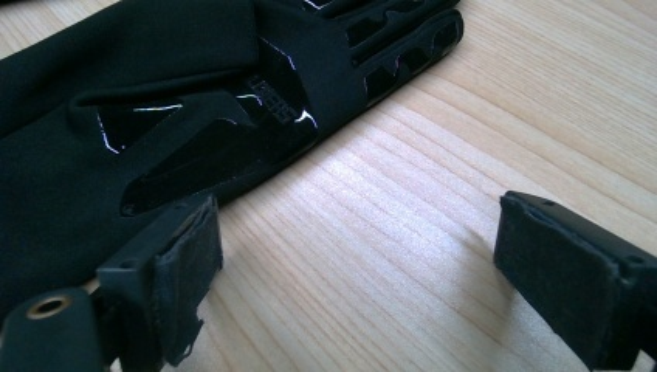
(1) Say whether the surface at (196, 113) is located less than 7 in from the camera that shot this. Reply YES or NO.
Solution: YES
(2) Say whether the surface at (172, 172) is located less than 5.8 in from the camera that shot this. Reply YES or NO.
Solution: YES
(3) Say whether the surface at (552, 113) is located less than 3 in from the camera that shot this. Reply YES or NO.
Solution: NO
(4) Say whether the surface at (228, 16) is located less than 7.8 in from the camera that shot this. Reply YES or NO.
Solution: YES
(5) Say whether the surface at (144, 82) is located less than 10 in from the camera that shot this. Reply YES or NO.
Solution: YES
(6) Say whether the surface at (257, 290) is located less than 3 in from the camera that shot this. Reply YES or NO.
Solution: NO
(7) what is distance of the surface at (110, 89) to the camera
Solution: I'd estimate 5 in.
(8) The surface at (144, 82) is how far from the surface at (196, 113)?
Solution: Estimated: 1 in.
